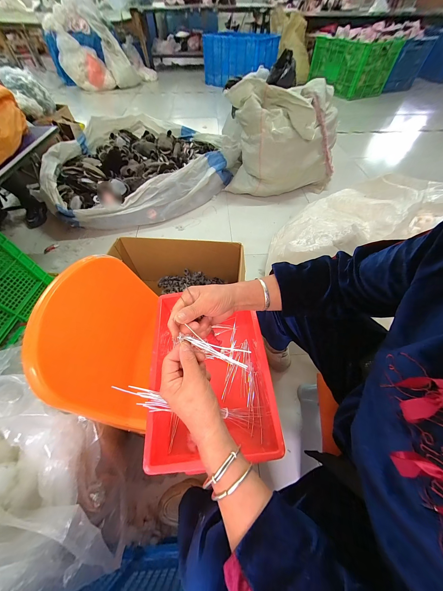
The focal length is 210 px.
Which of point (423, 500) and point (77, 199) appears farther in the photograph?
point (77, 199)

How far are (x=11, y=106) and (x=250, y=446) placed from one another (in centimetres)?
128.8

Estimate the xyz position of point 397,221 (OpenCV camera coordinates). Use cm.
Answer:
(68.0, -28.6, 78.7)

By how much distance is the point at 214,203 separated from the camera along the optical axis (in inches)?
55.39

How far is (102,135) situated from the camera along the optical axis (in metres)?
1.575

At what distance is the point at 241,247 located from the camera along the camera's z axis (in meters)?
0.834

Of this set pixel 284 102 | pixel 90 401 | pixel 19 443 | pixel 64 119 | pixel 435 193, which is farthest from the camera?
pixel 64 119

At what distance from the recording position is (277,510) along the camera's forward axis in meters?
0.242

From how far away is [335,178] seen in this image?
1.478m

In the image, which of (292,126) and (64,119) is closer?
(292,126)

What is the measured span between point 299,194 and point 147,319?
4.816ft

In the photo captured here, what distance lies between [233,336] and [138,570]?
0.583m

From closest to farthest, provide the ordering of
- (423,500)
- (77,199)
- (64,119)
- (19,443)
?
(423,500), (19,443), (77,199), (64,119)

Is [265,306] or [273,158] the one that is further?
[273,158]

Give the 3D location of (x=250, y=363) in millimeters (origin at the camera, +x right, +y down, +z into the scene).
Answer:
(70, 168, 510)

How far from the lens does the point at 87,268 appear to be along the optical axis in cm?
38.8

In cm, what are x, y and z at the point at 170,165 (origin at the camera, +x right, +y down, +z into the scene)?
(-30.9, -78.6, 123.8)

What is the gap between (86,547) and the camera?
1.158 ft

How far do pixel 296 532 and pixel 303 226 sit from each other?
0.906 m

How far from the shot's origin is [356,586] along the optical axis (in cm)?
21.3

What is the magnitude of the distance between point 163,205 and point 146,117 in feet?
2.879

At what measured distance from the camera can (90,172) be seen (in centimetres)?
125.5

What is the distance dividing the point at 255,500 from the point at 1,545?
45.2cm
